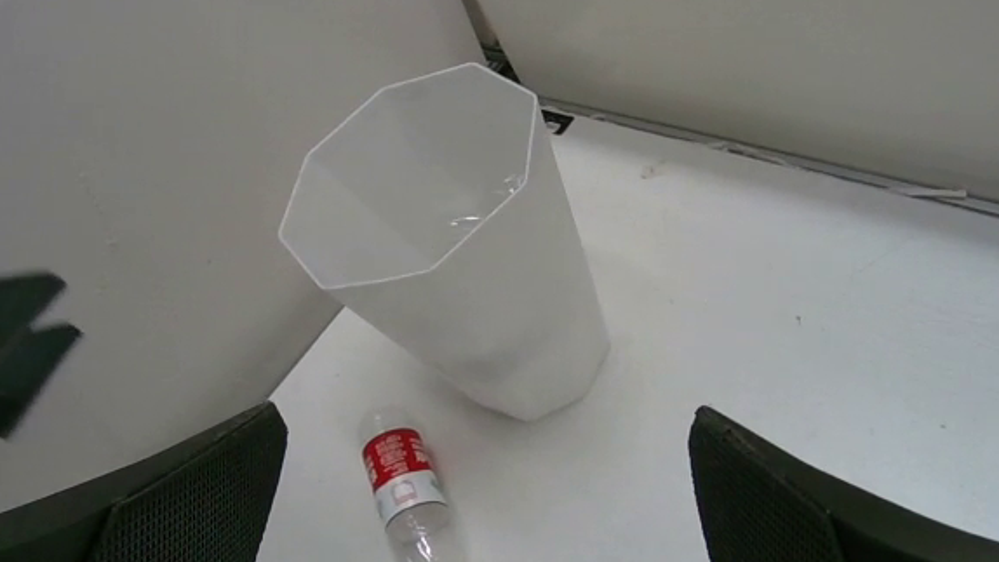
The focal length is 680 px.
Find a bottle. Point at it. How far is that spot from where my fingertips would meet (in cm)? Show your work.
Where the fingertips would meet: pixel (484, 418), depth: about 14.9 cm
Bottle: pixel (411, 501), depth: about 62.5 cm
Ahead = object depth - fingertip depth = 62.5 - 14.9 = 47.6 cm
Right of the fingertips: about -8.8 cm
Down from the fingertips: about 12.9 cm
Distance = sqrt(ahead^2 + right^2 + down^2) = sqrt(47.6^2 + (-8.8)^2 + 12.9^2) = 50.1 cm
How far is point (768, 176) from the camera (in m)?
0.740
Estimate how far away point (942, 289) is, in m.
0.604
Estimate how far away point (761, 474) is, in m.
0.107
